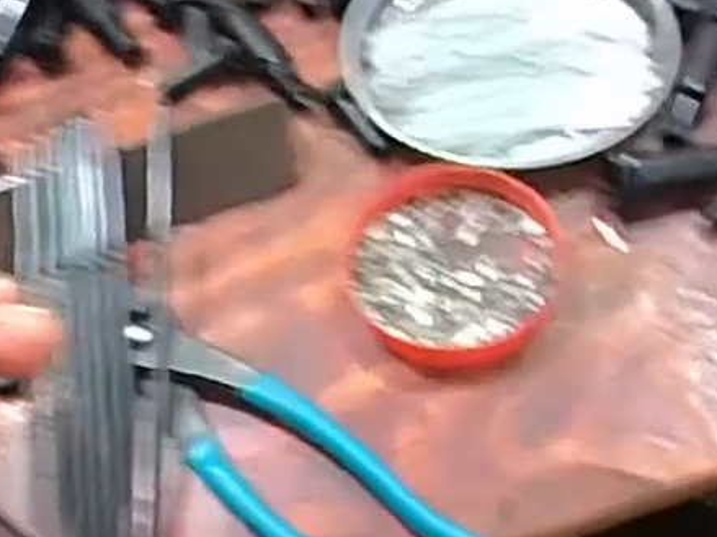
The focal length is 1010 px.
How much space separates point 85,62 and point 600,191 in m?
0.250

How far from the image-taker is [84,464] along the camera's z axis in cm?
36.0

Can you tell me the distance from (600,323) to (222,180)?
16.5 centimetres

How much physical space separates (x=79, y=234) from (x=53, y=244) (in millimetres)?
10

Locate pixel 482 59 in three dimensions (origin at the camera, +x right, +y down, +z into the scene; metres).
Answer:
(0.055, -0.092, 0.445)

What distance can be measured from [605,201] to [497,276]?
0.055 meters

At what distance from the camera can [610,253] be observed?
386mm

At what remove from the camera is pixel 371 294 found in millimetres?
385

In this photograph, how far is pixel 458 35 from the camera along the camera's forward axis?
1.494 ft

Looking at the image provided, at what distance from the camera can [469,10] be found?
1.512 feet

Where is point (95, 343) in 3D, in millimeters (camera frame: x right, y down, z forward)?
(-96, 28, 373)

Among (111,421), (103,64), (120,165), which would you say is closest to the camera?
(111,421)

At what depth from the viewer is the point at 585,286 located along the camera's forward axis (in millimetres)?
378

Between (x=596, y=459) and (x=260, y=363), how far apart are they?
128 millimetres

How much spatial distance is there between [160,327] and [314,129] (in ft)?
0.384

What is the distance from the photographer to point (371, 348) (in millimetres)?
380

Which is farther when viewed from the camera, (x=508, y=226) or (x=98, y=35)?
(x=98, y=35)

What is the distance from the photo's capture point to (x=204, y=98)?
0.455 m

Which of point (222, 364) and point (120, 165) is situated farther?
point (120, 165)

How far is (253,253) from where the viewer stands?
1.350 feet

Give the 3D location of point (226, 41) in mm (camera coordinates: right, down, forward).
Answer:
(-60, -103, 462)

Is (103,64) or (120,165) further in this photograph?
(103,64)

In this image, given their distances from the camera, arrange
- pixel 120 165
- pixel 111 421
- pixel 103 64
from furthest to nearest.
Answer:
pixel 103 64, pixel 120 165, pixel 111 421
